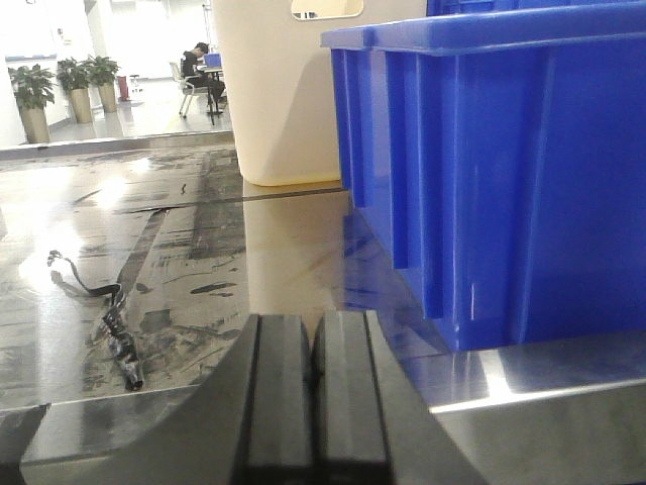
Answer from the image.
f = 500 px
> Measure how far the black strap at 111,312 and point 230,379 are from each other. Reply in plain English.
The estimated distance from point 230,379 to the black strap at 111,312 is 28.7 cm.
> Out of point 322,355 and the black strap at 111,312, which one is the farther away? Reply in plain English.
Of point 322,355 and the black strap at 111,312, the more distant from the viewpoint is the black strap at 111,312.
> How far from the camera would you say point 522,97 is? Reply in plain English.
The camera depth at point 522,97 is 21.9 cm.
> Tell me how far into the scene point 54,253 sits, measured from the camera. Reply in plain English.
In this image, the depth of point 54,253 is roughly 45.6 cm.
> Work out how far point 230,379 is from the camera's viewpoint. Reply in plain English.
Point 230,379 lies at roughly 8.7 cm from the camera.
